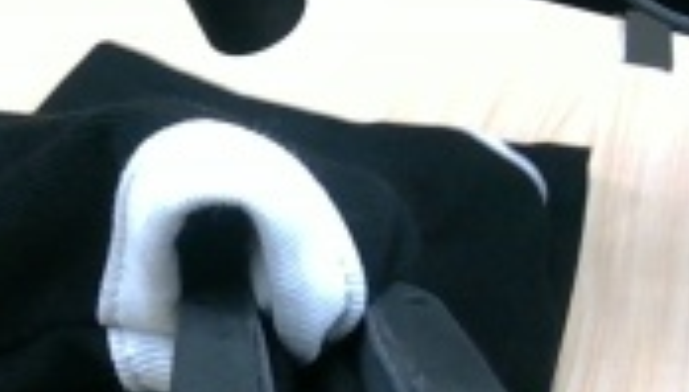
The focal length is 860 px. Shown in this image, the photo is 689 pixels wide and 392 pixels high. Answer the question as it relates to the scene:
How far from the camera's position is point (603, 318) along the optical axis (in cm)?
30.1

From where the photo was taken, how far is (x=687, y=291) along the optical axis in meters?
0.317

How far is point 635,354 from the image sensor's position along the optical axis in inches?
11.43

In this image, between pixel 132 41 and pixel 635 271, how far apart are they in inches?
9.12

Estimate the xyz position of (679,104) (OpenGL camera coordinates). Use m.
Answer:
(0.146, 0.039, -0.408)

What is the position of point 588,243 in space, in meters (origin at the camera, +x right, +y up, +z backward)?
(0.088, -0.018, -0.329)

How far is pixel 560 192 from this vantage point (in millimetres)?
346

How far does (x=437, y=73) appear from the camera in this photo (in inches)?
15.75

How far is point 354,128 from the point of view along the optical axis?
353 millimetres

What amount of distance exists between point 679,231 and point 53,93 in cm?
25.3

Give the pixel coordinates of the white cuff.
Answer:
[231,164]

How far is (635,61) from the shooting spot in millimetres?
431

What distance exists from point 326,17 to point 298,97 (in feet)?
0.231

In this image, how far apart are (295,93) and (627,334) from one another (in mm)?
166

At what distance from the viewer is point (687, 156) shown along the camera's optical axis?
38.0 centimetres
